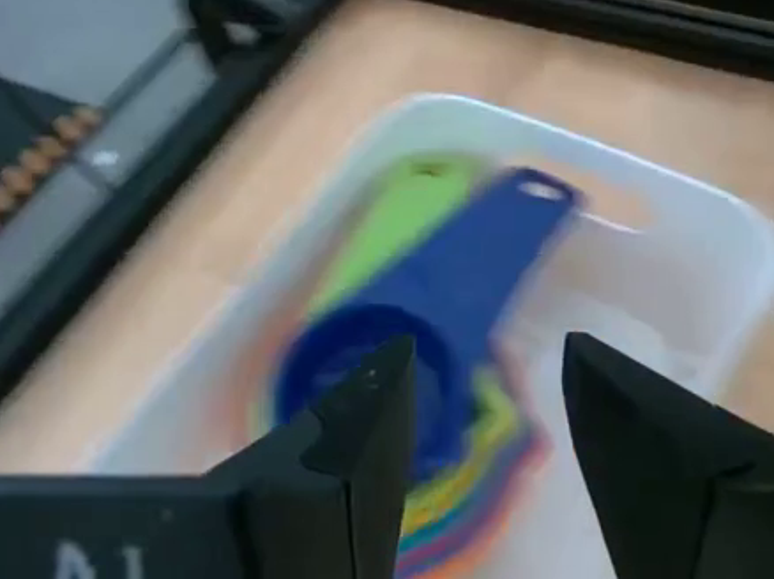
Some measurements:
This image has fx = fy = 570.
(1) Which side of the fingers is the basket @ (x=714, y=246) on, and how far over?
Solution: right: 75 mm
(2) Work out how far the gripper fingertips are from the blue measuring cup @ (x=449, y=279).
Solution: 58 mm
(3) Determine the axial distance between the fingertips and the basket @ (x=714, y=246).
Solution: 69 mm
